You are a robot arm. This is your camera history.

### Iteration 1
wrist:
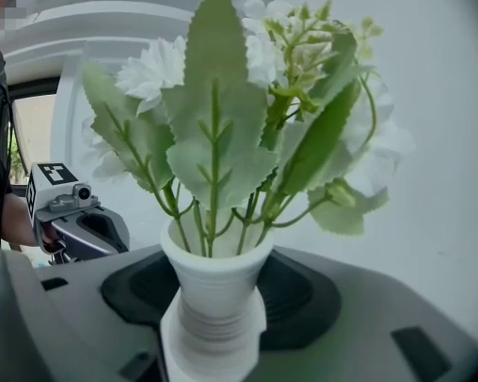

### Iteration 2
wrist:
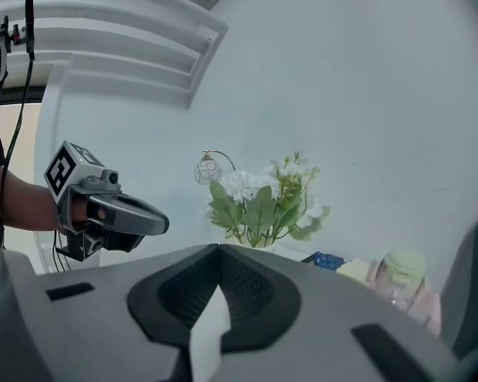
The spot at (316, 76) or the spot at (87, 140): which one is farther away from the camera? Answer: the spot at (87, 140)
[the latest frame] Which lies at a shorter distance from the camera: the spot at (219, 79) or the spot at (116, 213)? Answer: the spot at (116, 213)
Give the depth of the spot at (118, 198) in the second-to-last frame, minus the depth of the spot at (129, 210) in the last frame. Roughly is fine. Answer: 20 in
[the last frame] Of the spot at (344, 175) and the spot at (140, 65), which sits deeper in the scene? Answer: the spot at (140, 65)
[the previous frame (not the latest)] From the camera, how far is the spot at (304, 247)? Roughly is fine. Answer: 16 in
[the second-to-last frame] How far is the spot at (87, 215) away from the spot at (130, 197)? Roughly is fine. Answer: 28 in
